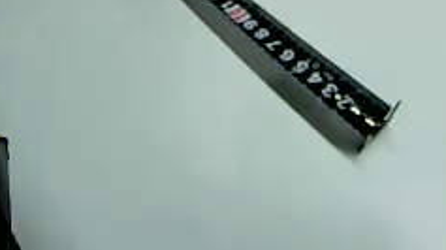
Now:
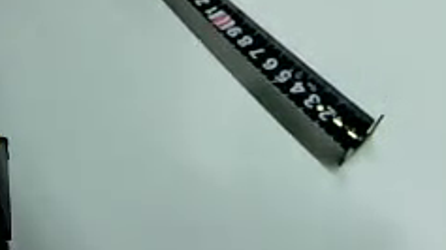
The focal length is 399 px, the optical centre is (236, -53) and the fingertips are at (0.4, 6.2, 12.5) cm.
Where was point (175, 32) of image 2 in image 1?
[188, 27]
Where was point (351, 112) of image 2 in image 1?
[369, 101]
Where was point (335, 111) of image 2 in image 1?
[353, 100]
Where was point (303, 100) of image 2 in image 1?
[321, 89]
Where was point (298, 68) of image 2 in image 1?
[314, 59]
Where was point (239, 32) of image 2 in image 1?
[256, 25]
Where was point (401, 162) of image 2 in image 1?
[415, 152]
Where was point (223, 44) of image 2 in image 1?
[239, 37]
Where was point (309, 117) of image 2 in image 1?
[327, 106]
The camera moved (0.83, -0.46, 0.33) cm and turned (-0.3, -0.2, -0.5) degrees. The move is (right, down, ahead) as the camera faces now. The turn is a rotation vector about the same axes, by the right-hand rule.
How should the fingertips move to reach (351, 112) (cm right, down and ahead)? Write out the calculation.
Match in image 1: (369, 101)
Lens distortion: large, but it has little effect on this depth
Without the rotation = (369, 101) rotated by (0.3, 0.2, 0.5) degrees = (369, 100)
Disparity in x = 369 - 351 = 18 px
Pixels from centre = 369 - 236 = 133 px
Depth = (focal length · move right - pixels from centre · move ahead) / disparity = (399 · 0.83 - 133 · 0.33) / 18 = (331.17 - 43.89) / 18 = 287.28 / 18 = 16.0 cm
Right of the camera ≈ 5.0 cm
Down from the camera ≈ 7.2 cm
Offset = (right, down, depth) - fingertips = (5.0, 7.2, 16.0) - (0.4, 6.2, 12.5) = (4.6, 1.0, 3.5) cm
Between the fingers? no
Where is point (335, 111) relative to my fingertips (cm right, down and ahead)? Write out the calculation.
Match in image 1: (353, 100)
Lens distortion: large, but it has little effect on this depth
Without the rotation = (353, 100) rotated by (0.3, 0.2, 0.5) degrees = (353, 99)
Disparity in x = 353 - 335 = 18 px
Pixels from centre = 353 - 236 = 117 px
Depth = (focal length · move right - pixels from centre · move ahead) / disparity = (399 · 0.83 - 117 · 0.33) / 18 = (331.17 - 38.61) / 18 = 292.56 / 18 = 16.3 cm
Right of the camera ≈ 4.4 cm
Down from the camera ≈ 7.3 cm
Offset = (right, down, depth) - fingertips = (4.4, 7.3, 16.3) - (0.4, 6.2, 12.5) = (4.0, 1.1, 3.8) cm
Between the fingers? no
